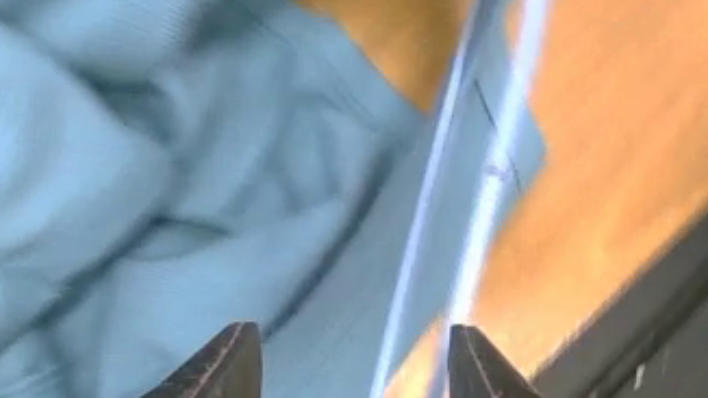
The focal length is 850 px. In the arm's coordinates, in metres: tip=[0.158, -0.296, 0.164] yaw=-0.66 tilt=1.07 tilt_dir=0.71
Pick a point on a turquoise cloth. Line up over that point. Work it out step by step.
Turquoise cloth: pixel (20, 142)
Where the gripper would land: (224, 363)
Error right in the image ≈ -0.064 m
Error up in the image ≈ 0.056 m
Image right, in the arm's axes = (cos(yaw), sin(yaw)) = (cos(-0.66), sin(-0.66)) = (0.790, -0.613)
Image up, in the arm's axes = (-sin(yaw), cos(yaw)) = (0.613, 0.790)
Move = error right × image right + error up × image up = -0.064 × (0.790, -0.613) + 0.056 × (0.613, 0.790) = (-0.016, 0.083) m
Target = tip + move = (0.158, -0.296) + (-0.016, 0.083) = (0.142, -0.213) m
Distance to move = √((-0.016)² + 0.083²) = 0.085 m
Already lined up (within 0.02 m)? 0.085 ≥ 0.02, so no
